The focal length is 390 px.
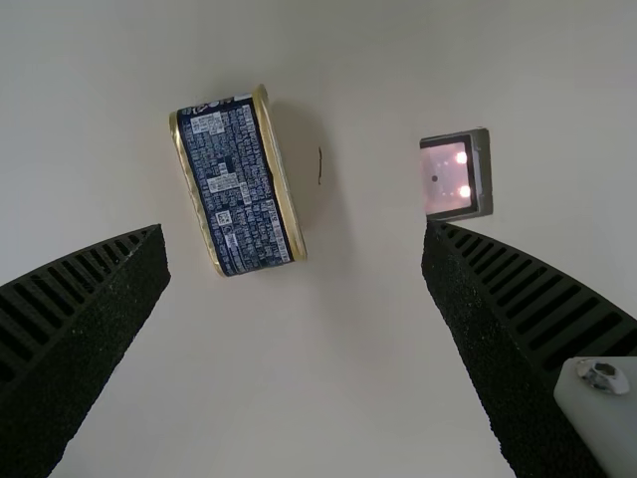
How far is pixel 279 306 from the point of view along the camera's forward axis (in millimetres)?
272

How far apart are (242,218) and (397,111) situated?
0.128 meters

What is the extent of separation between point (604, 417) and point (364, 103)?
0.227 m

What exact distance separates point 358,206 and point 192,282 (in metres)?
0.122

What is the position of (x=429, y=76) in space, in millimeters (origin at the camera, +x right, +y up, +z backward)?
(72, 107, -255)

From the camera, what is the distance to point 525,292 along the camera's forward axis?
0.279ft

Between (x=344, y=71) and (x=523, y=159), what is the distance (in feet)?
0.466

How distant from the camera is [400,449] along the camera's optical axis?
313 millimetres

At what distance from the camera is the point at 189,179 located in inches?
7.86

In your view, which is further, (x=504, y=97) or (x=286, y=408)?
(x=286, y=408)

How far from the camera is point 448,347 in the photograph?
11.81 inches

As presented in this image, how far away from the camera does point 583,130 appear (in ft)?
0.919

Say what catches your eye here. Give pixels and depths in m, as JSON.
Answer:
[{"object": "can", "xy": [234, 184], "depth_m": 0.200}, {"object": "small metal-framed square", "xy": [456, 174], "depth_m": 0.273}]

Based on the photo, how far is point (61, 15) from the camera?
0.217 metres

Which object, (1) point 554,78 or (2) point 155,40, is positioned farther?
(1) point 554,78

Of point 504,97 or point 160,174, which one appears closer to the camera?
point 160,174

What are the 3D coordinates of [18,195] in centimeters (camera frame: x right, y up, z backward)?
(-18.1, 2.6, -23.2)

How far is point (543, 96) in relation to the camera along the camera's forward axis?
0.885 feet
